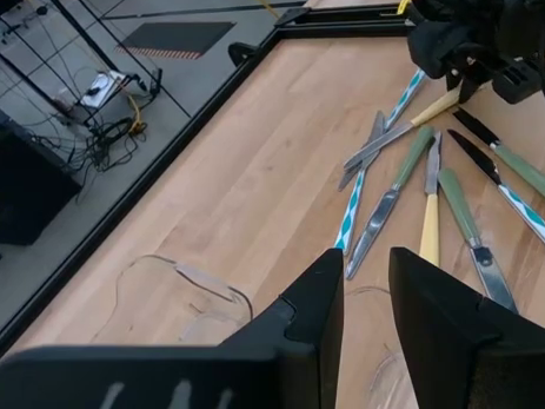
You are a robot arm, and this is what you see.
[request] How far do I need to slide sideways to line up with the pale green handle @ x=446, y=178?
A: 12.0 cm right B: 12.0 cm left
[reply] A
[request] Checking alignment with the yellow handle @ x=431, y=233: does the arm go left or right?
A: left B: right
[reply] B
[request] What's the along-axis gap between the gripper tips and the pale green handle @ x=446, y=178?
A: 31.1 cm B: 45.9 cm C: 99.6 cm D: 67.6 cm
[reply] A
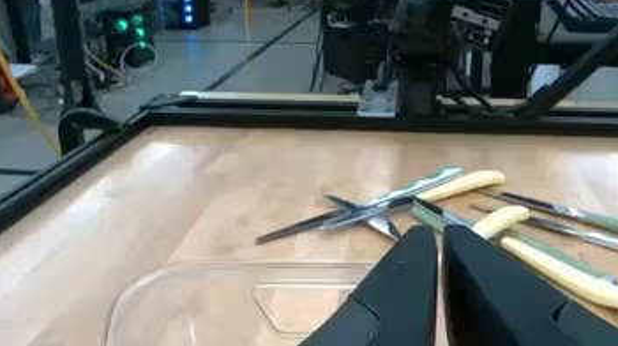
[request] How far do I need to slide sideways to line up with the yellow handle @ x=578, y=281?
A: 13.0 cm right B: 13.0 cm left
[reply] A
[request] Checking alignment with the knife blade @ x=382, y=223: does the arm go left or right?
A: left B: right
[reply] A
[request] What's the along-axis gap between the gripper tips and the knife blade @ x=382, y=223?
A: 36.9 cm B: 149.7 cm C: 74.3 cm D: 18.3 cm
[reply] A
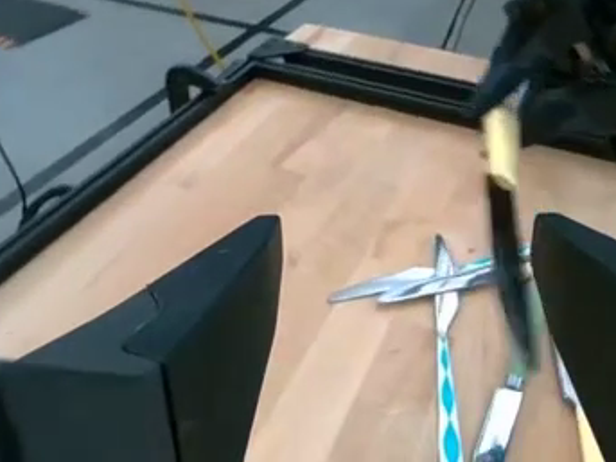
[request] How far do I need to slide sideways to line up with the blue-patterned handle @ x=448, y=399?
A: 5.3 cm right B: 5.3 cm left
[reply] A
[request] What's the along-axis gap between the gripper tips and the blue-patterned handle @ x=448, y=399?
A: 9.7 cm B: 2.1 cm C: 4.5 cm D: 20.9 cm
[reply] D
